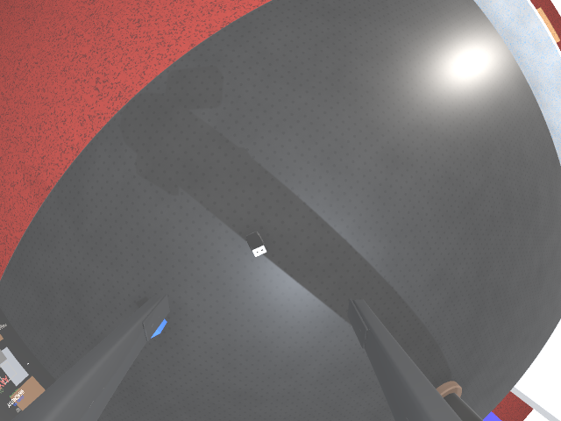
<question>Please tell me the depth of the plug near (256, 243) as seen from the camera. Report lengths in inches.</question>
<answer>11.2</answer>
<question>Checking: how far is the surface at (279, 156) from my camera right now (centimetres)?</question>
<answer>28.9</answer>
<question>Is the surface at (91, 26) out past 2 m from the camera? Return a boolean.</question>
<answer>False</answer>
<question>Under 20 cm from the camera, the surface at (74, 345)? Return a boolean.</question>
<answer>False</answer>
